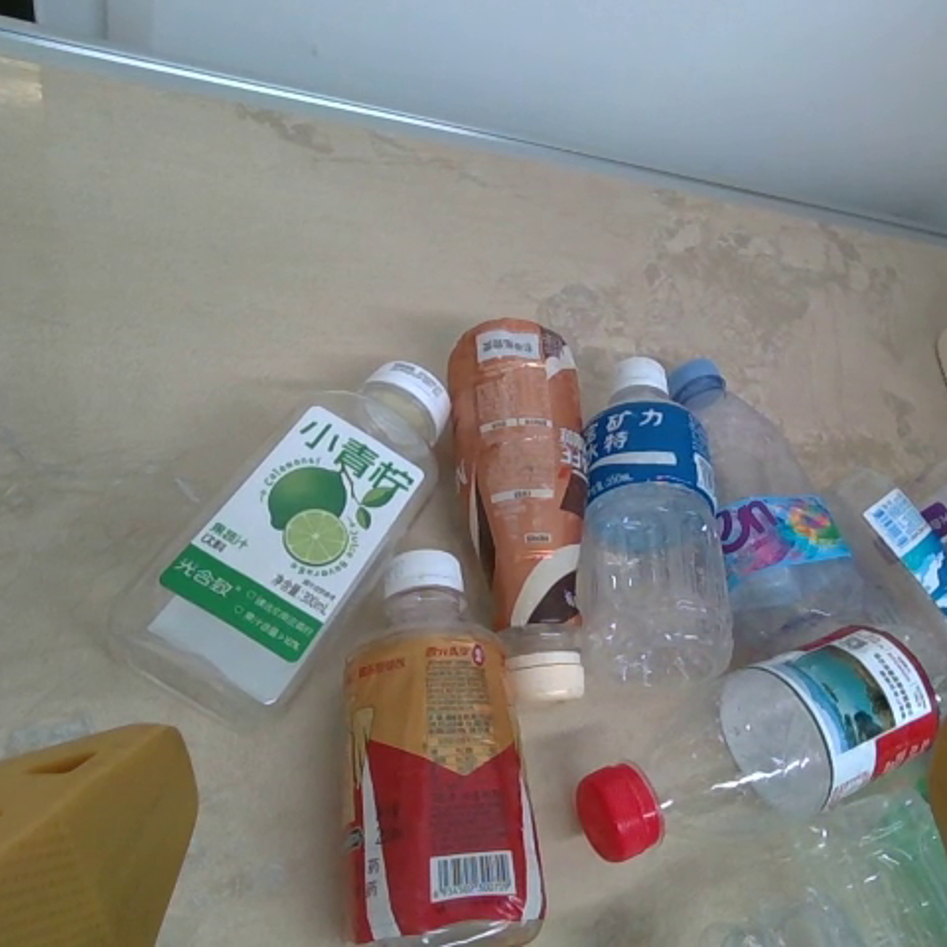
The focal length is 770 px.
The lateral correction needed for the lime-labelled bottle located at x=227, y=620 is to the left.
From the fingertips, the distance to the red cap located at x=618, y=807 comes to 20.2 centimeters.
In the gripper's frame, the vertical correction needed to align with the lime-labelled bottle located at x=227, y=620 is 8.0 centimeters down.
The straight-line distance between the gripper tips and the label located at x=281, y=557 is 19.5 centimeters.
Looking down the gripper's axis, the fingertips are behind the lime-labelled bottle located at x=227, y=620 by 13.0 centimeters.
